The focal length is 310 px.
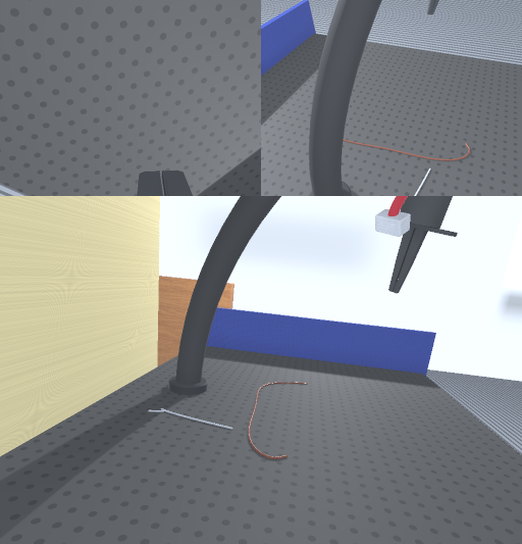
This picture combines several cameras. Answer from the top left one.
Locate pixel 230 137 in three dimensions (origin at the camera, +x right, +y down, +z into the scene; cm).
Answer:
(16.7, 6.5, 51.4)

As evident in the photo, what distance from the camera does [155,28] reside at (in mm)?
379

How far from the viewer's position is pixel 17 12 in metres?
0.332

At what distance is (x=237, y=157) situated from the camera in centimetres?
54.7

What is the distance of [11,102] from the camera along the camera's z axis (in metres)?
0.387

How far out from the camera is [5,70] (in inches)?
14.30

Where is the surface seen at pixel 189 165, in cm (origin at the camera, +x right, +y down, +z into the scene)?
(10.1, 11.6, 52.8)

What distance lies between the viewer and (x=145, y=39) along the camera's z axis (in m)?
0.383

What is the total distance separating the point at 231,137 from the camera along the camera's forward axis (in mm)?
515

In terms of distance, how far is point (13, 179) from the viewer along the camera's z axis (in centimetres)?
45.5

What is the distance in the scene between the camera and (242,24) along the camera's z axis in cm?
40.4
